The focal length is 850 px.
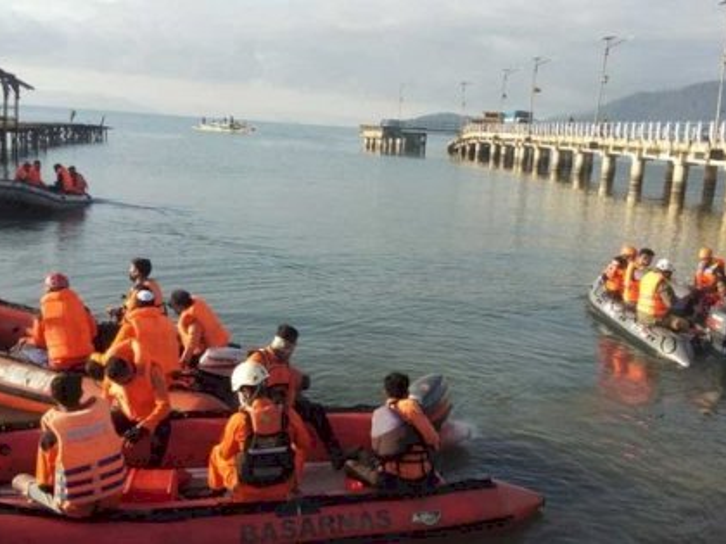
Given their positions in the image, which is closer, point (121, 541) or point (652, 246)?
point (121, 541)

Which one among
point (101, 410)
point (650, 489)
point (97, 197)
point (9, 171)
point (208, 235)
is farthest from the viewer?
point (9, 171)

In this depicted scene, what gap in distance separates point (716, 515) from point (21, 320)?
32.9 ft

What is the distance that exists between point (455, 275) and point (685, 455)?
12639mm

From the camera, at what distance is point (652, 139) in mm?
48842

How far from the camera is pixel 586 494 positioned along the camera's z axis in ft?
32.6

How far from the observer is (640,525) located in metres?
9.26

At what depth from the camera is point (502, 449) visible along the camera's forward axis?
1117cm

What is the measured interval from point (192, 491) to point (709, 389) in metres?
9.28

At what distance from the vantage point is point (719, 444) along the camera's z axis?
11.7 metres

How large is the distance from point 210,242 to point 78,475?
20.4 m

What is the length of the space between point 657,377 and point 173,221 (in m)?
21.6

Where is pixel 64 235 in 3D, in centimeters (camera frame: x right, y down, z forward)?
(-928, -113, 2658)

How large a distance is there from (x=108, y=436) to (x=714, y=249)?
27798 mm

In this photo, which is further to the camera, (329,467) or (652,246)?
(652,246)

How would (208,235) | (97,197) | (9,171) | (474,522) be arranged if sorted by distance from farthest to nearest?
(9,171), (97,197), (208,235), (474,522)

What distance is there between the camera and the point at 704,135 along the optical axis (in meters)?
43.9

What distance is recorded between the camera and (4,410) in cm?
1131

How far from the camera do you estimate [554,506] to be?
31.4 feet

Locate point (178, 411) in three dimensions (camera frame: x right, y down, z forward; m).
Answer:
(-2.05, 1.56, 9.49)

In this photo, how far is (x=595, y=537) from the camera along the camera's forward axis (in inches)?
353

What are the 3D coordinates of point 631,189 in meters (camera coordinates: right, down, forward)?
(15.80, -4.87, 50.12)
